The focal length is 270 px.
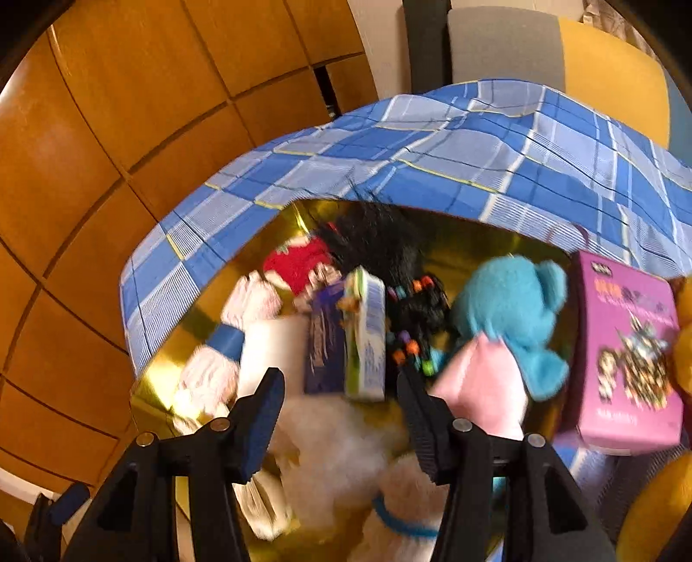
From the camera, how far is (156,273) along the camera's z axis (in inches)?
15.31

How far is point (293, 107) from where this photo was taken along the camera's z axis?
30.28 inches

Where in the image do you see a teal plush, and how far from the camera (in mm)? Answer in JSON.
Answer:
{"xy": [510, 311], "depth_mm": 118}

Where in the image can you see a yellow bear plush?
(658, 510)

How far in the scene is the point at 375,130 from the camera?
463 millimetres

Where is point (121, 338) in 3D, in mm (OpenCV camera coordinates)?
(-698, 118, 631)

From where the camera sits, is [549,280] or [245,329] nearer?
[549,280]

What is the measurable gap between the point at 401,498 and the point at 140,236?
82.2 centimetres

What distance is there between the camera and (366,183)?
0.33 metres

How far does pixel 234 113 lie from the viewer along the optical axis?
2.075 feet

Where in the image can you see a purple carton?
(627, 359)

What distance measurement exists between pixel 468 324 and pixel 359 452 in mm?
92

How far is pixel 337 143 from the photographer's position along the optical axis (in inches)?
18.36

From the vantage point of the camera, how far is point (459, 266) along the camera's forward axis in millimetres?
202

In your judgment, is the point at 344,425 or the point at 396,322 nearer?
the point at 344,425

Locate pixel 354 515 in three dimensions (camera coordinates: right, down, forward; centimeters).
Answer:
(0.8, 11.7, 11.1)

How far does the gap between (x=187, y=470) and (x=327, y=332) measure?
11.3cm

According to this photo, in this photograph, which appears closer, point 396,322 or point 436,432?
point 436,432

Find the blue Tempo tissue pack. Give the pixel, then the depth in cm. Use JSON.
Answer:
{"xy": [325, 348], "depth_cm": 15.6}

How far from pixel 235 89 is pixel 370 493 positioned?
96.1cm

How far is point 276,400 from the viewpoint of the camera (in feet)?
0.33
